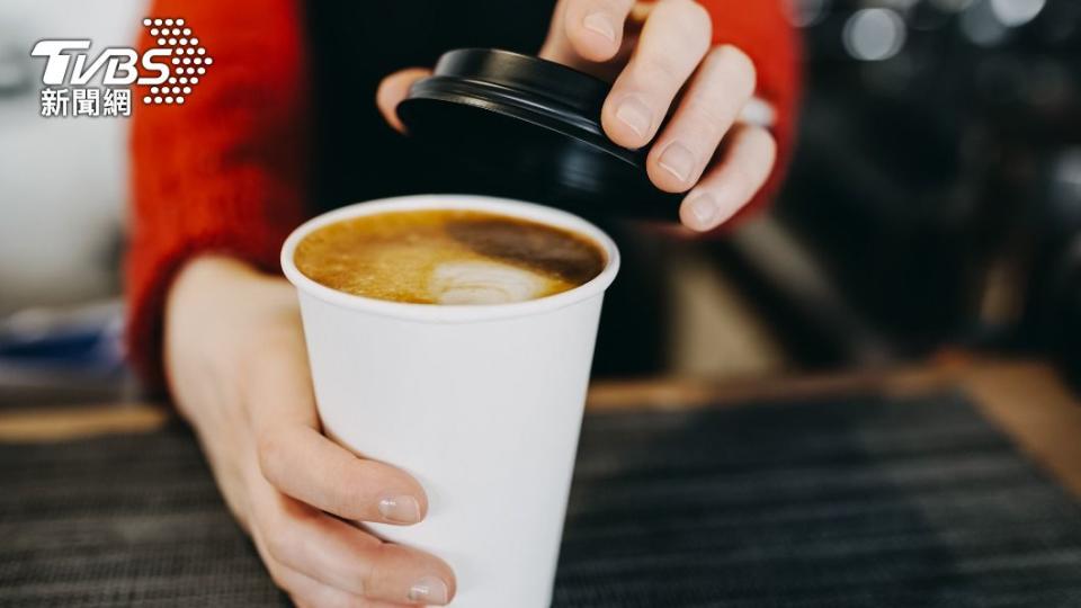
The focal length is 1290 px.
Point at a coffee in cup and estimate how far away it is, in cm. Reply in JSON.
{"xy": [448, 257], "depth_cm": 37.5}
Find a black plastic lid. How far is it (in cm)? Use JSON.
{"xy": [530, 132], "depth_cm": 36.4}
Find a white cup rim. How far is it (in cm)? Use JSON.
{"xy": [457, 309], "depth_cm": 31.8}
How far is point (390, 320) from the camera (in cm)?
31.9
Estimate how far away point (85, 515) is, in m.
0.434
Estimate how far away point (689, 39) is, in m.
0.368
